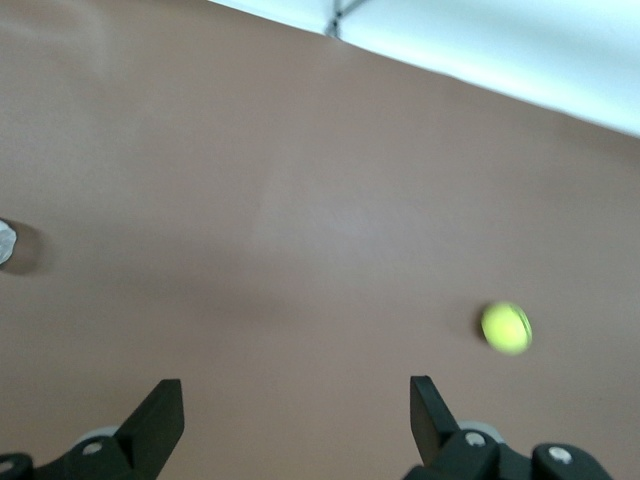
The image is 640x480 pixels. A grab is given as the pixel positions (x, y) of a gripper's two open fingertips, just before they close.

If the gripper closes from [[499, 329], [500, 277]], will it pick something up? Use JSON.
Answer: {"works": false, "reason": "finger_hits_object"}

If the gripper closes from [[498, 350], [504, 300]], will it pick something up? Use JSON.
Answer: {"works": true}

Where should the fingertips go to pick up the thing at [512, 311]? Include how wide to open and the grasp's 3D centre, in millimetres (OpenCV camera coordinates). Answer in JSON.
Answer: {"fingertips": [[491, 351], [514, 300]], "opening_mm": 87, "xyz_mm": [278, 130, 593]}

